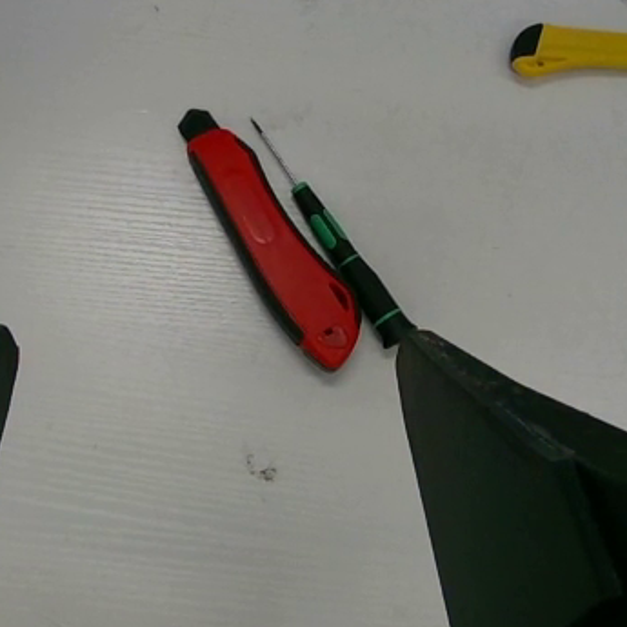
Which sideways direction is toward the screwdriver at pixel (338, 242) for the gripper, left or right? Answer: Right.
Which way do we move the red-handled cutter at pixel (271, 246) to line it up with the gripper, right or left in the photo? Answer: Left.
